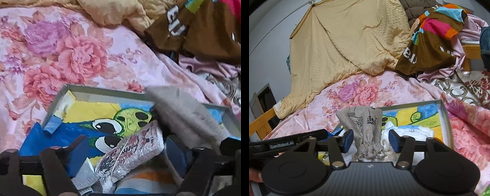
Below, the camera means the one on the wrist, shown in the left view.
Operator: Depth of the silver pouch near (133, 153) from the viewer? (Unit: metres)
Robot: ~0.206 metres
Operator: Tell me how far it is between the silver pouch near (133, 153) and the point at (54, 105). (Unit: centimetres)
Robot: ~18.1 centimetres
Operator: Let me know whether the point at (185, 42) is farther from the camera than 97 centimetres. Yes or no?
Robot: no
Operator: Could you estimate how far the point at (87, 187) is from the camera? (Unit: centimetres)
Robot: ~17.1 centimetres
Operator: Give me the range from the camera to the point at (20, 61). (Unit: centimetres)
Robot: ~42.4 centimetres
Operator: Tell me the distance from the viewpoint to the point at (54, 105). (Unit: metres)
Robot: ~0.328 metres
